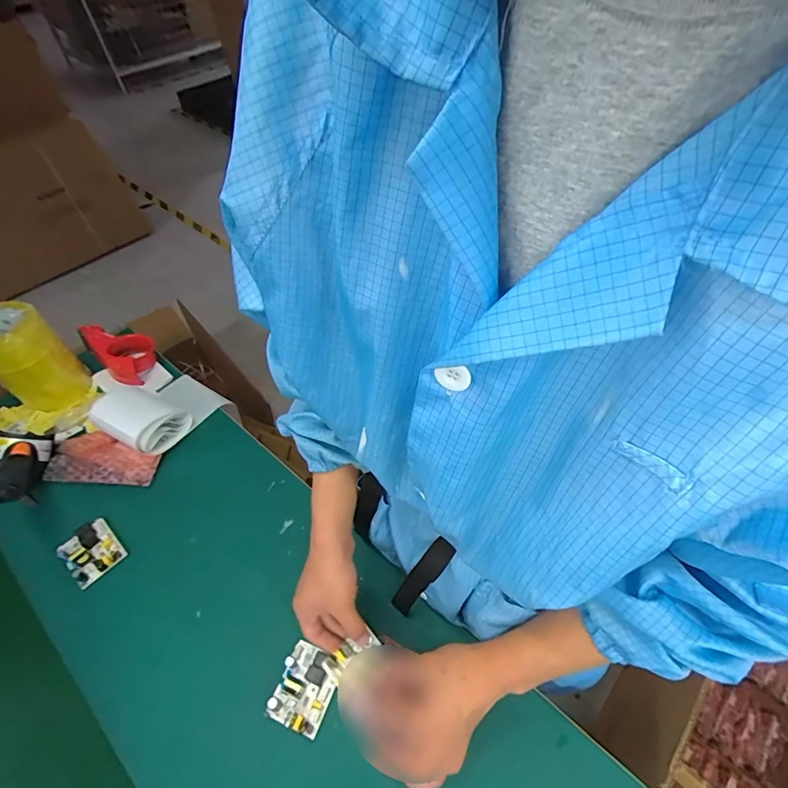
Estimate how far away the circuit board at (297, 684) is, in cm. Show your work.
Opposite edges: (321, 649), (287, 728)
Actual size ≈ 9.9 cm
Size in pixels = sqrt((321 - 287)^2 + (728 - 649)^2) = 86 px
Focal length ≈ 450 px
Depth = focal length * actual size / size in pixels = 450 * 9.9 / 86 = 51.8 cm
